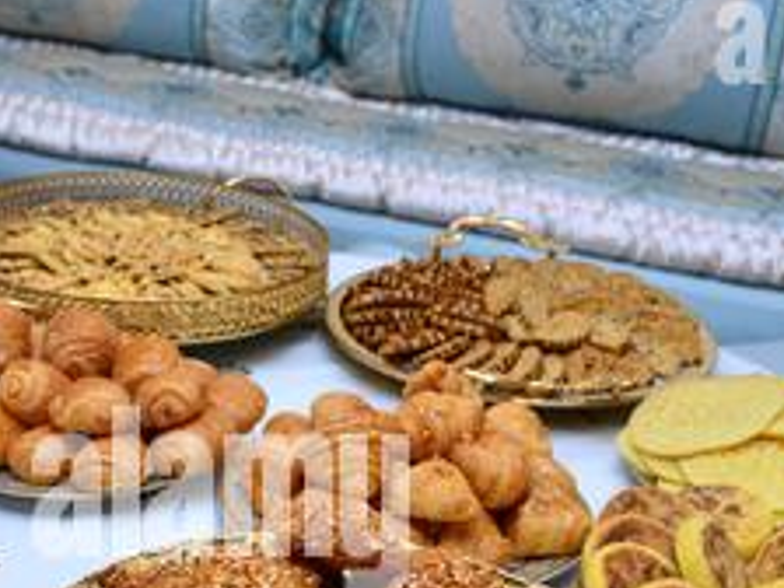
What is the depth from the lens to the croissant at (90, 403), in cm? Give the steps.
Edge pixels: (50, 407), (130, 407)
Real size parallel to the image plane ≈ 5.7 cm
Apparent size = 130 - 50 = 80 px
Focal length ≈ 1660 px
Distance from the camera = focal length · real size / apparent size = 1660 · 5.7 / 80 = 118.3 cm
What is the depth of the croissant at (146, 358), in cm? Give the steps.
Edge pixels: (114, 359), (180, 359)
Real size parallel to the image plane ≈ 4.9 cm
Apparent size = 180 - 114 = 66 px
Distance from the camera = focal length · real size / apparent size = 1660 · 4.9 / 66 = 123.2 cm
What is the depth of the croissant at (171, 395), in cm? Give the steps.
Edge pixels: (134, 399), (207, 399)
Real size parallel to the image plane ≈ 5.1 cm
Apparent size = 207 - 134 = 73 px
Distance from the camera = focal length · real size / apparent size = 1660 · 5.1 / 73 = 116.0 cm
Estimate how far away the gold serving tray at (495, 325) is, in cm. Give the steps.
Edge pixels: (332, 290), (714, 360)
Real size parallel to the image plane ≈ 31.1 cm
Apparent size = √((714 - 332)² + (360 - 290)²) = 388 px
Distance from the camera = focal length · real size / apparent size = 1660 · 31.1 / 388 = 133.1 cm
